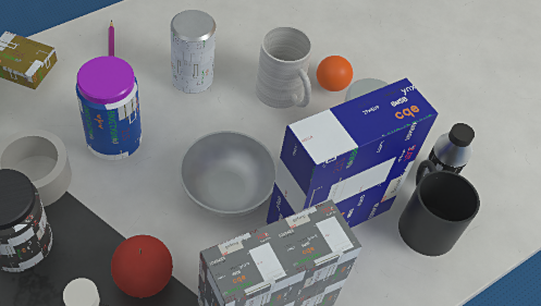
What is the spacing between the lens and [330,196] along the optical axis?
2.545 ft

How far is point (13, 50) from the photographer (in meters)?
0.98

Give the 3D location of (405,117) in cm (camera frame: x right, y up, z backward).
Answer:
(15.0, 4.0, -74.0)

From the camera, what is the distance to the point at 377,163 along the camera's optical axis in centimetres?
77.2

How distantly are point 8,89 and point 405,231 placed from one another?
623mm

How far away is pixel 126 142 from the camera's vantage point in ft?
2.93

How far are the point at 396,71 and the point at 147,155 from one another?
1.423 ft

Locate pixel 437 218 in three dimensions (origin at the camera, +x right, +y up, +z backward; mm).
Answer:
(203, -80, -821)

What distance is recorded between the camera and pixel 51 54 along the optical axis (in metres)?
0.99

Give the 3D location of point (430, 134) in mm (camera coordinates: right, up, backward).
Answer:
(242, 29, -1012)

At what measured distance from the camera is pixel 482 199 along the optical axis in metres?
0.95

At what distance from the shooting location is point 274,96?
3.240ft

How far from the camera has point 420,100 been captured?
0.76m

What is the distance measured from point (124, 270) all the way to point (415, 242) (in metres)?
0.38

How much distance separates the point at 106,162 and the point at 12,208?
210mm

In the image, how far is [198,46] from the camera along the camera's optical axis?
36.21 inches
